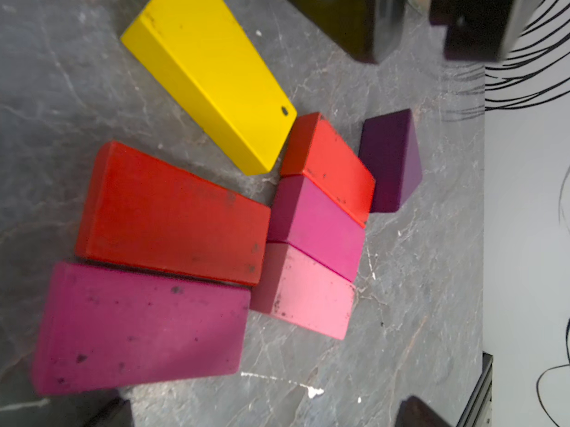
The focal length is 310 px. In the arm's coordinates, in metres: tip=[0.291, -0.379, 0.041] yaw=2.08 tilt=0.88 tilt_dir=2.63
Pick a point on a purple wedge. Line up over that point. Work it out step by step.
Purple wedge: at (392, 158)
Going straight down, the gripper lands at: (202, 374)
Gap right in the image ≈ 0.114 m
Gap up in the image ≈ 0.087 m
Image right, in the arm's axes = (cos(yaw), sin(yaw)) = (cos(2.08), sin(2.08)) = (-0.487, 0.873)
Image up, in the arm's axes = (-sin(yaw), cos(yaw)) = (-0.873, -0.487)
Move = gap right · image right + gap up · image up = 0.114 · (-0.487, 0.873) + 0.087 · (-0.873, -0.487) = (-0.131, 0.057) m
Target = tip + move = (0.291, -0.379) + (-0.131, 0.057) = (0.160, -0.322) m
Distance to move = √((-0.131)² + 0.057²) = 0.143 m
Lined up before the move (within 0.02 m)? 0.143 ≥ 0.02, so no
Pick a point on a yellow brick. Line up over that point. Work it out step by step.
Yellow brick: at (211, 62)
Going straight down, the gripper lands at: (202, 374)
Gap right in the image ≈ -0.005 m (measured parallel to the ground, though from here the point appears right of the landing spot)
Gap up in the image ≈ 0.102 m
Image right, in the arm's axes = (cos(yaw), sin(yaw)) = (cos(2.08), sin(2.08)) = (-0.487, 0.873)
Image up, in the arm's axes = (-sin(yaw), cos(yaw)) = (-0.873, -0.487)
Move = gap right · image right + gap up · image up = -0.005 · (-0.487, 0.873) + 0.102 · (-0.873, -0.487) = (-0.087, -0.054) m
Target = tip + move = (0.291, -0.379) + (-0.087, -0.054) = (0.204, -0.433) m
Distance to move = √((-0.087)² + (-0.054)²) = 0.102 m
Lined up before the move (within 0.02 m)? 0.102 ≥ 0.02, so no
